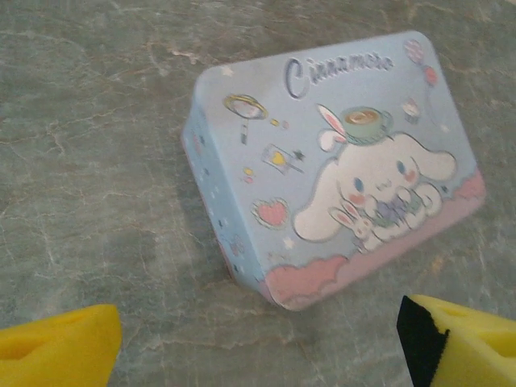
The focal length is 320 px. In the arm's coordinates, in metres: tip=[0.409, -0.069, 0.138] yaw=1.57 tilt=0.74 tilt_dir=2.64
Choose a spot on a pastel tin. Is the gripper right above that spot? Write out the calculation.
Pastel tin: pixel (330, 155)
Spot straight below the gripper: (183, 280)
Offset right in the image ≈ 0.065 m
Offset up in the image ≈ 0.069 m
Image right, in the arm's axes = (cos(yaw), sin(yaw)) = (cos(1.57), sin(1.57)) = (0.001, 1.000)
Image up, in the arm's axes = (-sin(yaw), cos(yaw)) = (-1.000, 0.001)
Move = offset right × image right + offset up × image up = 0.065 × (0.001, 1.000) + 0.069 × (-1.000, 0.001) = (-0.069, 0.065) m
Goal = tip + move = (0.409, -0.069) + (-0.069, 0.065) = (0.340, -0.004) m
Length of the move = √((-0.069)² + 0.065²) = 0.095 m
Lined up (within 0.02 m)? 0.095 ≥ 0.02, so no
